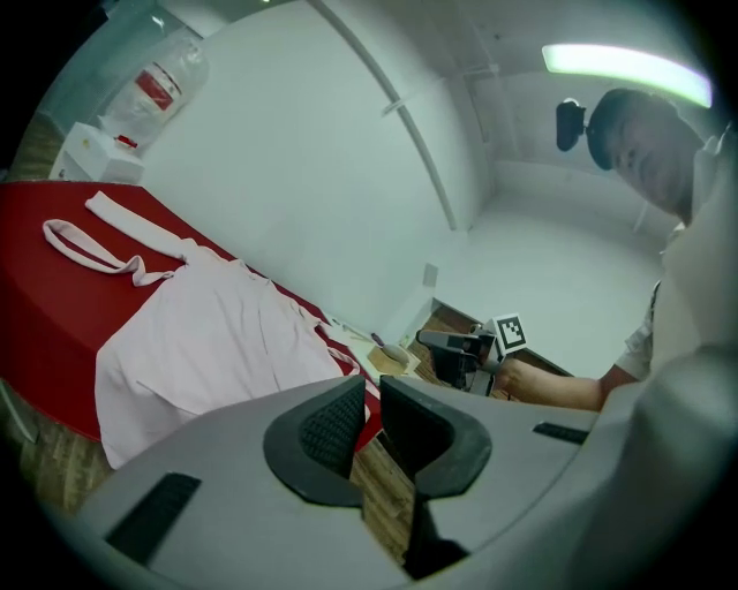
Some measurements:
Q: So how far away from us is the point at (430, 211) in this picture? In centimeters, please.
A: 139.4 centimeters.
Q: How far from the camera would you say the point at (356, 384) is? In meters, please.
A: That's 0.095 meters.
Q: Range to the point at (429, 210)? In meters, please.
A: I'd say 1.387 meters.
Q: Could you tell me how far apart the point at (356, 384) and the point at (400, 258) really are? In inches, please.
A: The distance is about 54.1 inches.
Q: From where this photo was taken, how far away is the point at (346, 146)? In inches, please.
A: Looks like 32.2 inches.
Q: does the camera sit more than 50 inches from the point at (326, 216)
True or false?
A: false
